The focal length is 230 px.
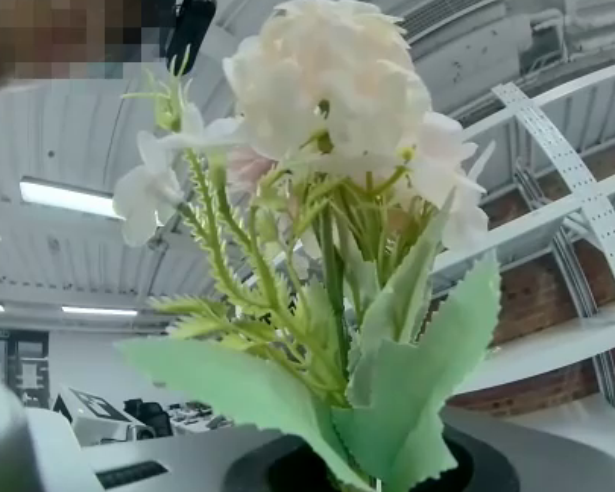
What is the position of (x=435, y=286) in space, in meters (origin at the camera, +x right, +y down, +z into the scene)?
(0.656, 0.198, 1.054)

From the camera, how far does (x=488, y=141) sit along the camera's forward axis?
739 mm

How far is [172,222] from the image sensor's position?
2.625m

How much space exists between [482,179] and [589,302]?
85.9 cm

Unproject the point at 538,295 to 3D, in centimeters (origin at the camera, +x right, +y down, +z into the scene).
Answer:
(118.5, 21.5, 78.5)

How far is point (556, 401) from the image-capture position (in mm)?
532

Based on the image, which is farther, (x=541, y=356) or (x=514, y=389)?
(x=514, y=389)

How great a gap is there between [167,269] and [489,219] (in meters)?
3.885

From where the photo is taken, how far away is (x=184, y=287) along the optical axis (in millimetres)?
3983

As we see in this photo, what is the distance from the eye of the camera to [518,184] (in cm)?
95.2

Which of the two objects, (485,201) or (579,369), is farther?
(485,201)

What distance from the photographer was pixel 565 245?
0.691 metres

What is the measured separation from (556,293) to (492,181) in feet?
2.357

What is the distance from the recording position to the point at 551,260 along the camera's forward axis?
2.525 ft

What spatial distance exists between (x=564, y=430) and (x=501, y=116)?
1.310m

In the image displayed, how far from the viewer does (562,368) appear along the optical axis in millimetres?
571

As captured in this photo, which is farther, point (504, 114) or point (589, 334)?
point (504, 114)
